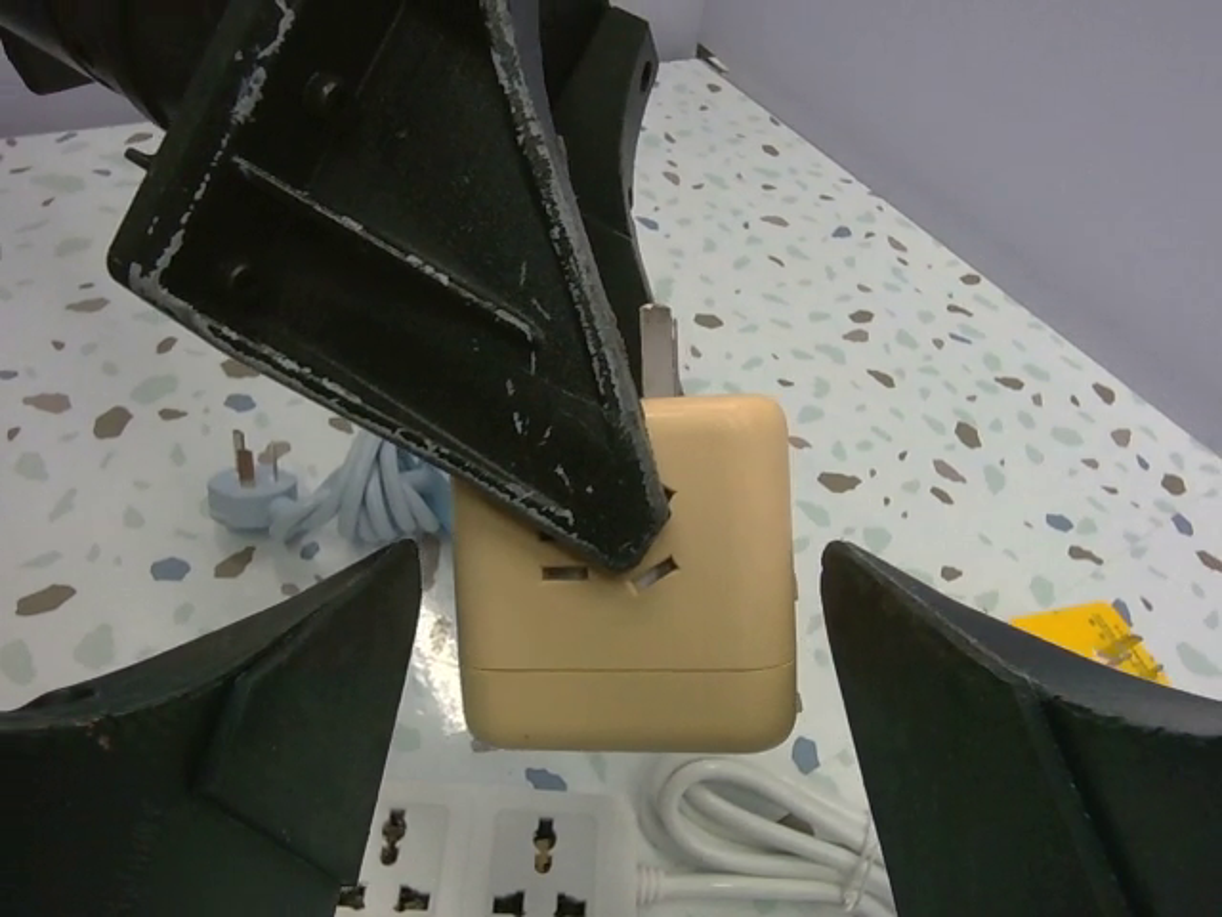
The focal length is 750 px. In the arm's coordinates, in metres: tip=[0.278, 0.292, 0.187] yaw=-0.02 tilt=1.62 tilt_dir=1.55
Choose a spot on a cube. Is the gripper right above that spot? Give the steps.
Cube: at (631, 612)
Spot straight below the gripper: (619, 560)
Offset right in the picture ~ 0.000 m
Offset up in the picture ~ -0.025 m
Picture right, in the arm's axes = (cos(yaw), sin(yaw)) = (cos(-0.02), sin(-0.02)) = (1.000, -0.020)
Picture up, in the arm's axes = (-sin(yaw), cos(yaw)) = (0.020, 1.000)
Move = offset right * picture right + offset up * picture up = 0.000 * (1.000, -0.020) + (-0.025) * (0.020, 1.000) = (-0.001, -0.025) m
Target = tip + move = (0.278, 0.292) + (-0.001, -0.025) = (0.277, 0.267) m
Distance to move = sqrt((-0.001)**2 + (-0.025)**2) = 0.025 m
Lined up (within 0.02 m)? 0.025 >= 0.02, so no
